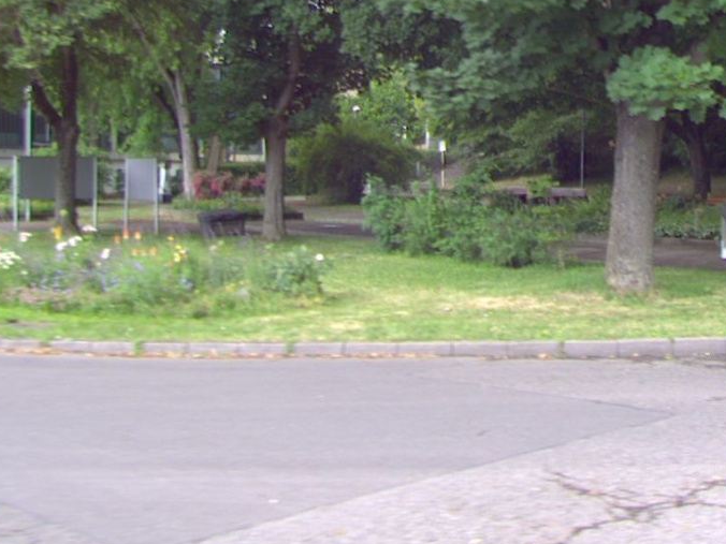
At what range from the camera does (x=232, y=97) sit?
2396cm

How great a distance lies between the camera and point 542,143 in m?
51.3

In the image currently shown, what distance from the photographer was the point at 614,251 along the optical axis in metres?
13.3

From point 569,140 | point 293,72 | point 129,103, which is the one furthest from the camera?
point 569,140

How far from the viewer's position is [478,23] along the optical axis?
40.3 ft

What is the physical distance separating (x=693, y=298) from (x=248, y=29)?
13.4 meters

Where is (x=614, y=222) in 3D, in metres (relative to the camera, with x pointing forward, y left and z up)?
(13.33, -3.22, 0.59)

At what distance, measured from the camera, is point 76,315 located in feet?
41.3

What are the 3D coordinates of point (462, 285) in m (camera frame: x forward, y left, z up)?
(15.13, -1.44, -0.18)

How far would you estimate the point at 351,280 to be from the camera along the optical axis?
16292 millimetres

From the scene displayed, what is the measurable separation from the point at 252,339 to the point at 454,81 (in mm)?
3839

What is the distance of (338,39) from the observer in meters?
23.7

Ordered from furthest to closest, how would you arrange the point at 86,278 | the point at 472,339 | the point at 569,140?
the point at 569,140 → the point at 86,278 → the point at 472,339

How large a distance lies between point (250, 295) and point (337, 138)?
3476 cm

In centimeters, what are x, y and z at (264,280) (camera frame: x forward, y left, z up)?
(1388, 122, -10)

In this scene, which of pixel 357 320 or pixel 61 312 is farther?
pixel 61 312

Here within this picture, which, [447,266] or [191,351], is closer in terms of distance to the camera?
[191,351]

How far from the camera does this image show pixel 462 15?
36.6ft

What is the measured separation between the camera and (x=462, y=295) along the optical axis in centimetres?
1376

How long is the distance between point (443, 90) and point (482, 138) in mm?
48923

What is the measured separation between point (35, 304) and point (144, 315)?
4.85 feet

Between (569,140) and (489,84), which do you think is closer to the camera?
(489,84)

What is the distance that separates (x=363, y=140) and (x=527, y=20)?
3555cm
